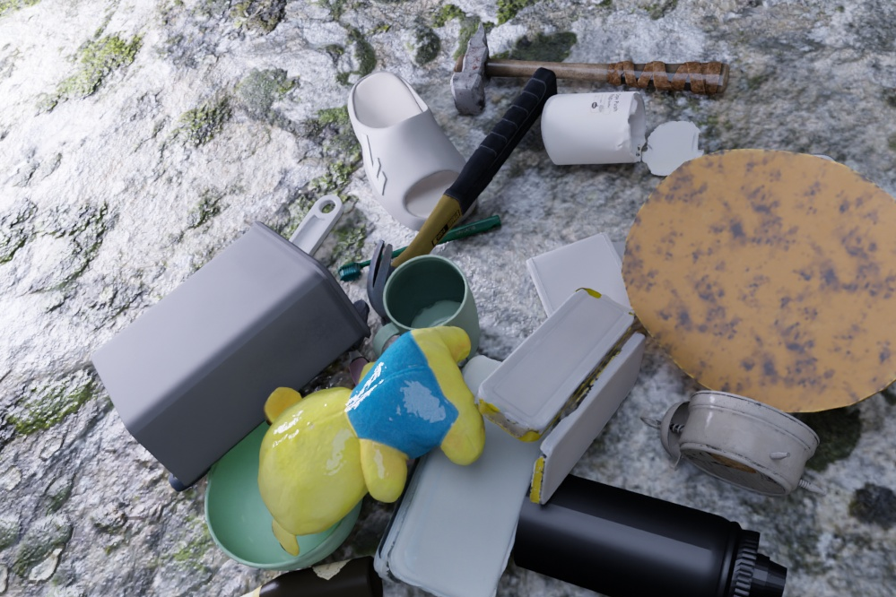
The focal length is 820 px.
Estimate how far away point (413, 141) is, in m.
0.920
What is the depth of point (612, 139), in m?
0.841
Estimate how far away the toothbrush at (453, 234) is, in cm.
91.0
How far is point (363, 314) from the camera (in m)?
0.842
